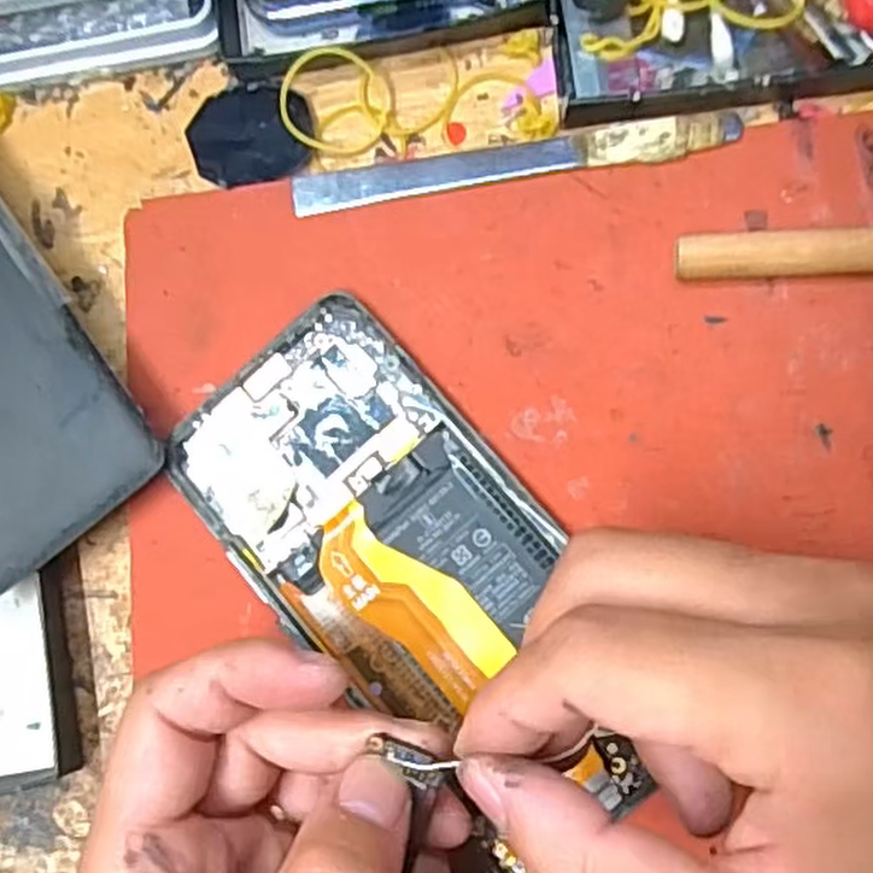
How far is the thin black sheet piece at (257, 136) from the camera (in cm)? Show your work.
Edge pixels: (185, 135), (312, 135)
Actual size parallel to the image plane ~ 3.8 cm
Size in the image = 312 - 185 = 127 px
Focal length ~ 900 px
Distance from the camera = focal length * actual size / size in the image = 900 * 3.8 / 127 = 26.9 cm
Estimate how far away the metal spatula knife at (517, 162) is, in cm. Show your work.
Edge pixels: (293, 196), (745, 128)
Actual size parallel to the image plane ~ 13.0 cm
Size in the image = sqrt((745 - 293)**2 + (196 - 128)**2) = 457 px
Distance from the camera = focal length * actual size / size in the image = 900 * 13.0 / 457 = 25.6 cm
